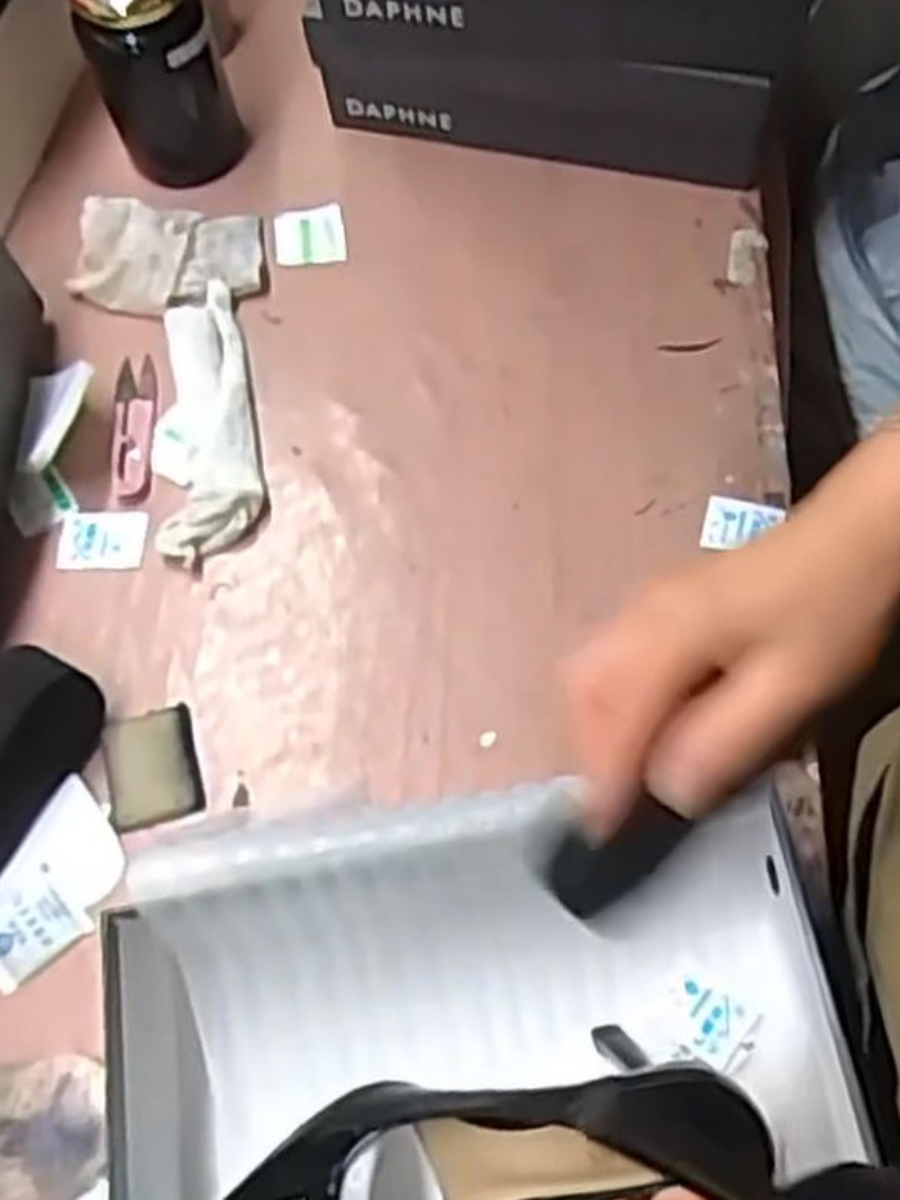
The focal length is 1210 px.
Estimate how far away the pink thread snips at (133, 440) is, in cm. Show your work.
Edge pixels: (143, 356), (131, 504)
True size ≈ 9.0 cm
Size in the image = √((143 − 131)² + (504 − 356)²) = 148 px
Depth = focal length × true size ÷ size in the image = 1210 × 9.0 ÷ 148 = 73.6 cm
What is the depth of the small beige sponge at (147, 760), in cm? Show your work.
Edge pixels: (142, 714), (162, 824)
True size ≈ 5.9 cm
Size in the image = √((162 − 142)² + (824 − 714)²) = 112 px
Depth = focal length × true size ÷ size in the image = 1210 × 5.9 ÷ 112 = 63.7 cm
